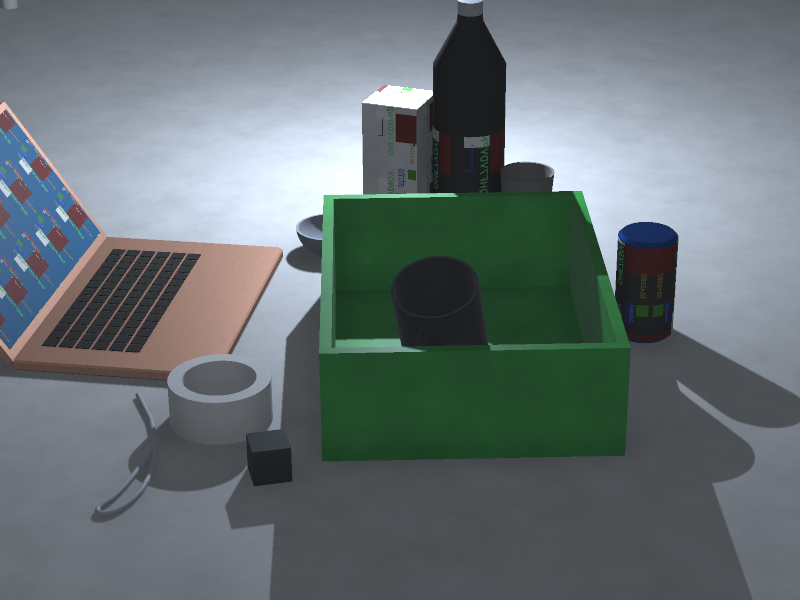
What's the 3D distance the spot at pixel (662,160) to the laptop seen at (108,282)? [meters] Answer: approximately 0.82 m
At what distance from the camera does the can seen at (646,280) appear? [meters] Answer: approximately 1.99 m
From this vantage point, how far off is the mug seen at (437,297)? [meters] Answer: approximately 1.88 m
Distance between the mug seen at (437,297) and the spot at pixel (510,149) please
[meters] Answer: approximately 0.74 m
